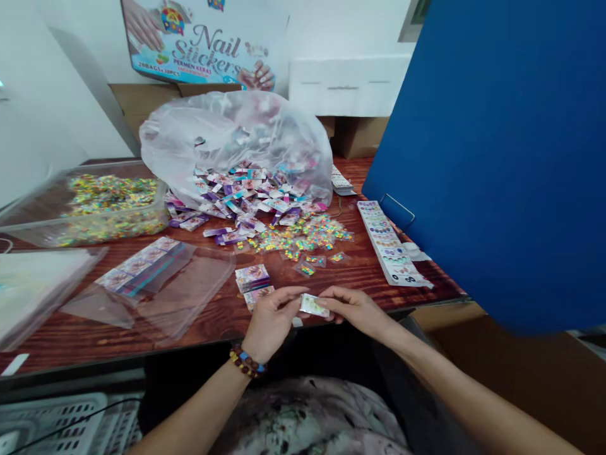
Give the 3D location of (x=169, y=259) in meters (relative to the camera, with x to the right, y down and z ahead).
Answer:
(-0.303, 0.097, 0.421)

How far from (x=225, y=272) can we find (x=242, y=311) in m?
0.117

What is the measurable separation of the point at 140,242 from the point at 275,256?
0.375 m

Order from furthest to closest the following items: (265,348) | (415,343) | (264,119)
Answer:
(264,119), (415,343), (265,348)

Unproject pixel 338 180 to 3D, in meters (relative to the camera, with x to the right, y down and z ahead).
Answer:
(0.133, -0.242, 0.783)

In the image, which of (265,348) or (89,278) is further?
(89,278)

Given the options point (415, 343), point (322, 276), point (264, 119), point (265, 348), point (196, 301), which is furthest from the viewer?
point (264, 119)

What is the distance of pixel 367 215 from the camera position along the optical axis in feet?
1.987

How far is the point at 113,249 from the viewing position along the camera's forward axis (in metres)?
0.465

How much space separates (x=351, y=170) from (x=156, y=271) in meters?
0.935

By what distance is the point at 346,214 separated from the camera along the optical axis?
25.88 inches

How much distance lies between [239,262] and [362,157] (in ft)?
3.295

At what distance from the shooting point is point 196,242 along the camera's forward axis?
19.79 inches

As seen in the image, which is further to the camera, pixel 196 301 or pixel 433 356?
pixel 196 301

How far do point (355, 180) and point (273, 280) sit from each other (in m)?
0.677

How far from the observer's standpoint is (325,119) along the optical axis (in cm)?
93.7

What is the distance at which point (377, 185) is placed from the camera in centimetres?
65.3

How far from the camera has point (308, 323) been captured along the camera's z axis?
1.180ft

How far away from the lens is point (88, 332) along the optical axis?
0.309m

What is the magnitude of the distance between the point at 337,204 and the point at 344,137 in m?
0.594

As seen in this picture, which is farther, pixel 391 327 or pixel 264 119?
pixel 264 119

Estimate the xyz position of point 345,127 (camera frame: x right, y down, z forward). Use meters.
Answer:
(0.199, -0.630, 0.966)

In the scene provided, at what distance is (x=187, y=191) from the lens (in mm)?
529
